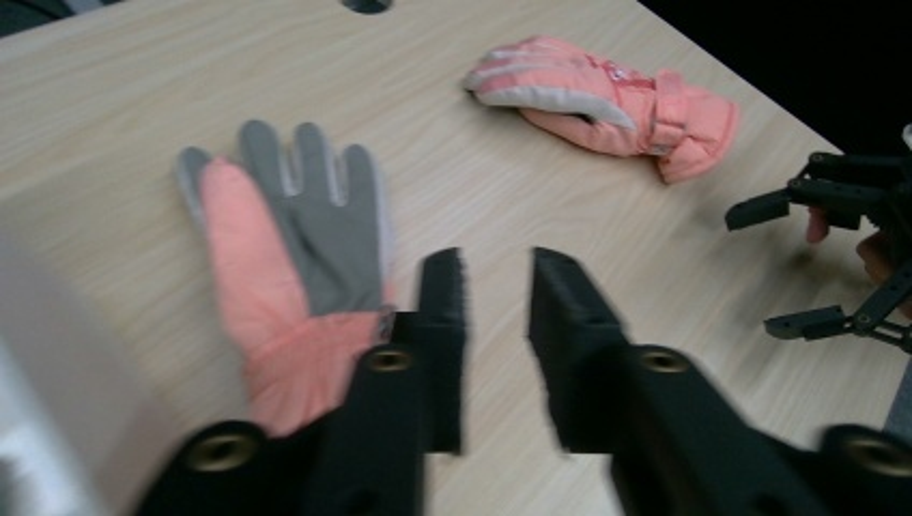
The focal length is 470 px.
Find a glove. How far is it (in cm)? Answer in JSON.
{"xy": [624, 112], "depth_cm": 34.6}
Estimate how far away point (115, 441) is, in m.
0.225
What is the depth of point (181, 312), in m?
0.259
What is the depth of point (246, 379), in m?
0.235
